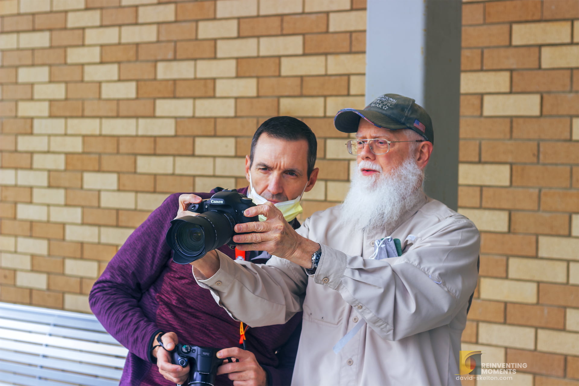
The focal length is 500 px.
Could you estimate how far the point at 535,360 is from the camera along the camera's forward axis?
2.91 metres

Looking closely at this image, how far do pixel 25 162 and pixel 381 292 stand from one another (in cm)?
375

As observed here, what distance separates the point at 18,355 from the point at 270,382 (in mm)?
2134

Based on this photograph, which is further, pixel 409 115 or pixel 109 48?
pixel 109 48

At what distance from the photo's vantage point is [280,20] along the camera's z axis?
3426 millimetres

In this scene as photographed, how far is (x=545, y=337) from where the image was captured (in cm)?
290

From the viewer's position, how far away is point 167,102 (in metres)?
3.71

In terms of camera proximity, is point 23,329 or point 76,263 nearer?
point 23,329

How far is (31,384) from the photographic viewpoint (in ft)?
10.1

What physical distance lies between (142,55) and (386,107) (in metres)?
2.63

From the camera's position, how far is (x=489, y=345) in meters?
3.01

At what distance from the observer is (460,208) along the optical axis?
3064 millimetres

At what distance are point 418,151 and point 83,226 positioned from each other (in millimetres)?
3061

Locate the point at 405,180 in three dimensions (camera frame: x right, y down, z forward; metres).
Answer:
(0.40, -0.04, 1.72)

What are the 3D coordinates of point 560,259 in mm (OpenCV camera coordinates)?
(1563, 385, 2877)

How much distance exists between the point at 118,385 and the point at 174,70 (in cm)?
219

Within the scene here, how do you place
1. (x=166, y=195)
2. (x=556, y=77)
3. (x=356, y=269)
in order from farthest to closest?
(x=166, y=195), (x=556, y=77), (x=356, y=269)

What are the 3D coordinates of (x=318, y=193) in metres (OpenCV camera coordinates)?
(0.19, 0.01, 3.37)

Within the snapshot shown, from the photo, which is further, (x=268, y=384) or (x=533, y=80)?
(x=533, y=80)

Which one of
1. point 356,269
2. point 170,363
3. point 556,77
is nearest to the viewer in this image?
point 356,269

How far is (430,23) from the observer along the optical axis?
83.7 inches

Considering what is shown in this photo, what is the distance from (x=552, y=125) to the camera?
2.88m

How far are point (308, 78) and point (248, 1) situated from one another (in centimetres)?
72
